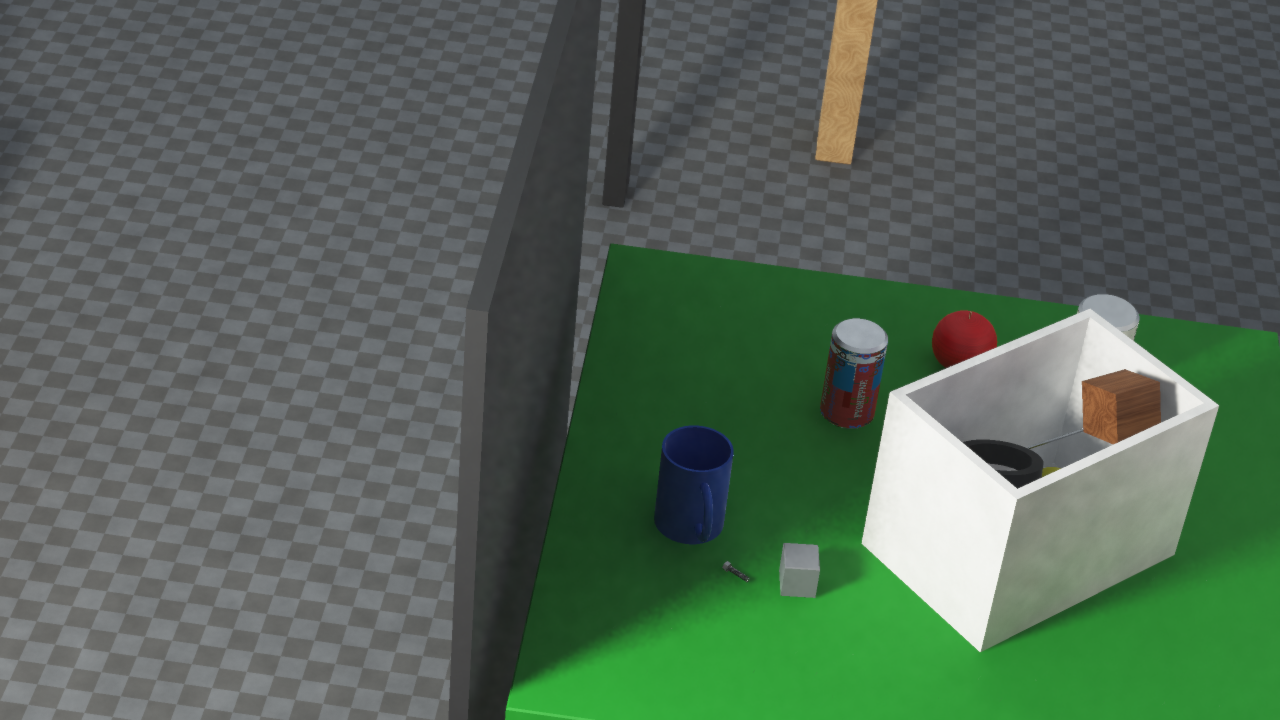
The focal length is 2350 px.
Estimate how far from the lens the can at 853,373 is. (Unit: centimeters) No need to be exact. Spell it out. two hundred seventy-six centimetres
How far does the can at 853,373 sit from the block at 799,570? (Unit: centimeters) No need to be exact. Spell it out. thirty centimetres
What depth would a depth sensor at the camera report for point 1052,296? (Unit: centimeters) No need to be exact. Spell it out. four hundred twenty-eight centimetres
is the mug at 693,484 further away than 100 centimetres from cam yes
I want to know how far point 433,117 is from the camera. (Unit: centimeters) No need to be exact. Spell it out. four hundred fifty-eight centimetres
distance camera the block at 799,570
(Unit: centimeters) No need to be exact. Spell it out. two hundred fifty-five centimetres
Along the viewing direction, how far away is point 303,277? (Unit: centimeters) No need to be exact. Spell it out. four hundred fourteen centimetres
